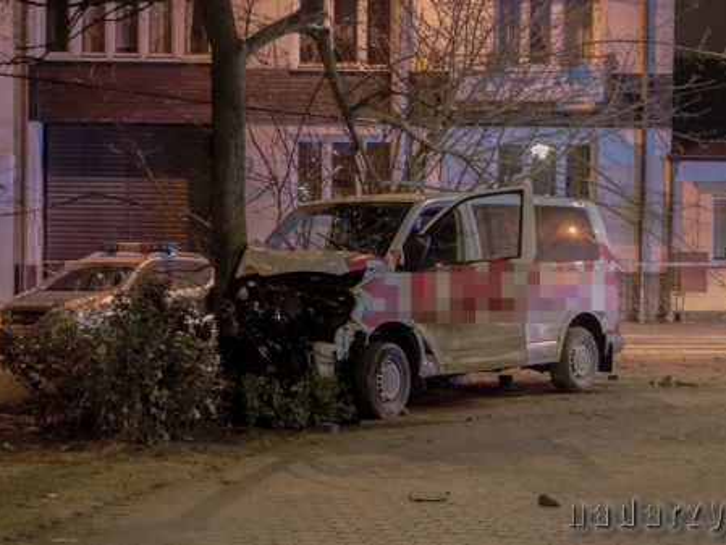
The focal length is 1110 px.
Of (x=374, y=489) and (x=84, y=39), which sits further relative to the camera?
(x=84, y=39)

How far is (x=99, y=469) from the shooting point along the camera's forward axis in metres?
7.87

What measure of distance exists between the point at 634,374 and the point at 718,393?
217 cm

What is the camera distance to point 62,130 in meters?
23.1

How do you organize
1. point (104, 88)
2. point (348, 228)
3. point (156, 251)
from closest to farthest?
point (348, 228), point (156, 251), point (104, 88)

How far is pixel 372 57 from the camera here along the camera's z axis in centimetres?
1960

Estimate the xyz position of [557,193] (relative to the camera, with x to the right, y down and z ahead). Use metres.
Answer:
(2.99, -1.22, 17.23)

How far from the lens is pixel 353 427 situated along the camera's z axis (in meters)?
10.1

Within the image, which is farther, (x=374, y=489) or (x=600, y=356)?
(x=600, y=356)

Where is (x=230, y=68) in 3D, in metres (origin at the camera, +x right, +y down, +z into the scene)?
(-1.24, -1.91, 10.42)

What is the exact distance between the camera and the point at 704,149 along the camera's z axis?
888 inches

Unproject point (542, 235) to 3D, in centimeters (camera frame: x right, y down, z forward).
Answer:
(191, -39, 1186)

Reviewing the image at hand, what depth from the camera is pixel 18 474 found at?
775cm

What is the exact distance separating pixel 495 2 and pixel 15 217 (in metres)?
11.3

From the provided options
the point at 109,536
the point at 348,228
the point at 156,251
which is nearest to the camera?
the point at 109,536

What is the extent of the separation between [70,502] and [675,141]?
18.5 m

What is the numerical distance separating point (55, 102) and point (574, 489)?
1767 cm

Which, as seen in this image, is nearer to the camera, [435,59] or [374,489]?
[374,489]

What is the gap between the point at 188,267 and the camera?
15116mm

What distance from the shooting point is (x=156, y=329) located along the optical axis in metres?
8.85

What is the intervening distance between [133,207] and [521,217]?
13.0 m

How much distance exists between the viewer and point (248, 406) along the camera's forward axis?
9.67 meters

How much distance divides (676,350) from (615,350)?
5.05 m
